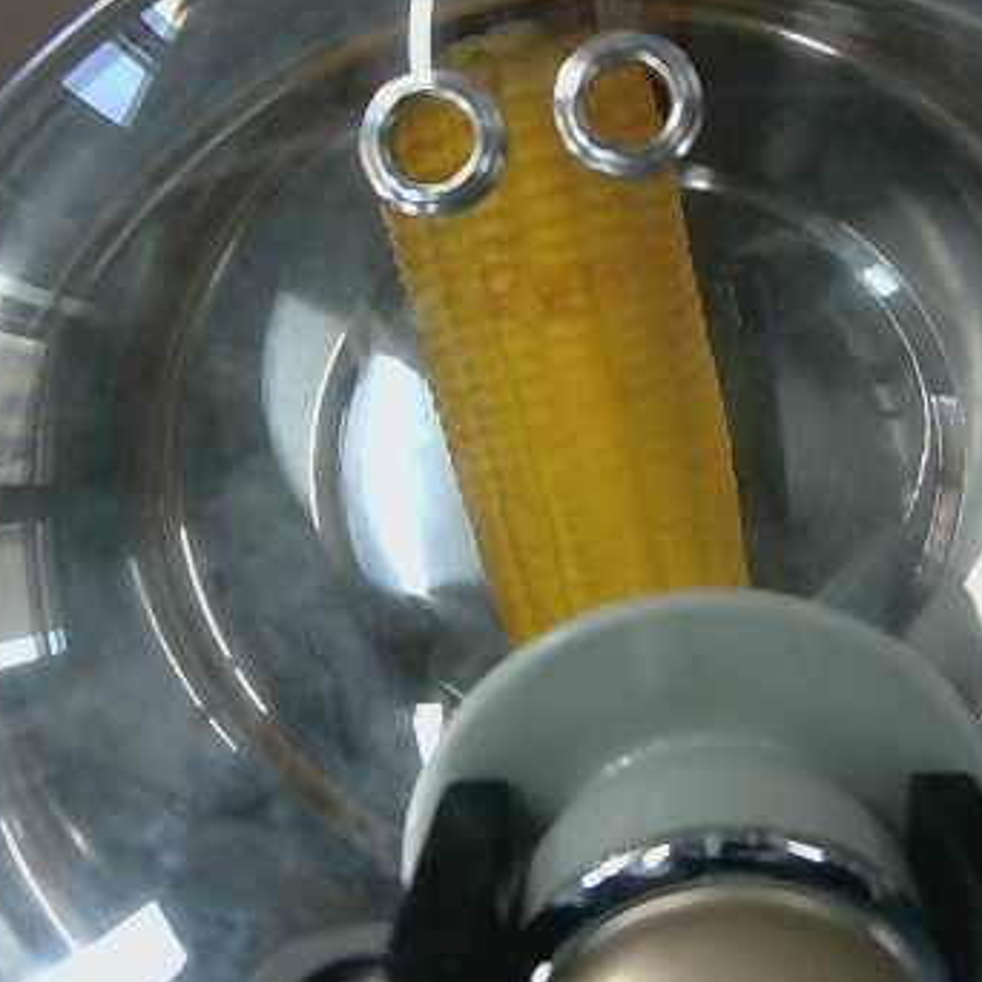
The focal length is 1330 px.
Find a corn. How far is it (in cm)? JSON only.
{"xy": [552, 297], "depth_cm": 21.1}
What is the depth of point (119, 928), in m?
0.214
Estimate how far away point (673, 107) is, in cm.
20.7
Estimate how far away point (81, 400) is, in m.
0.205
